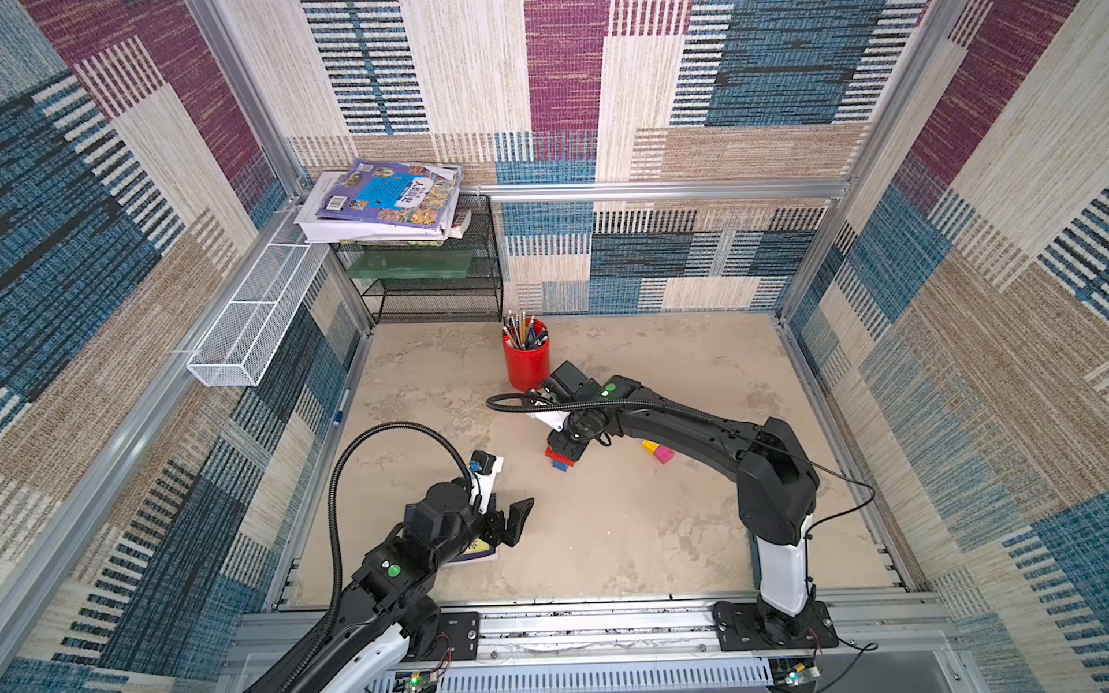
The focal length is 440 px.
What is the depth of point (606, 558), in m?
0.834
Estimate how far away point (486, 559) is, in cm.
82.2
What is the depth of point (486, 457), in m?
0.677
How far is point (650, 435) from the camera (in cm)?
59.0
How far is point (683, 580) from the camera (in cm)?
81.0
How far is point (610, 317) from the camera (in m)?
1.256
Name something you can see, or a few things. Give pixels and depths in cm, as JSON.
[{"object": "pencils in cup", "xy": [521, 331], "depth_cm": 102.3}, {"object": "dark blue notebook", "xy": [480, 547], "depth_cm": 82.6}]
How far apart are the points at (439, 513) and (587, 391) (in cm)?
28.0
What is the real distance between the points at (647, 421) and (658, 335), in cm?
64.7
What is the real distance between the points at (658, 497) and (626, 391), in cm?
37.7
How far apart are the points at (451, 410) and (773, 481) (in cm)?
74.6
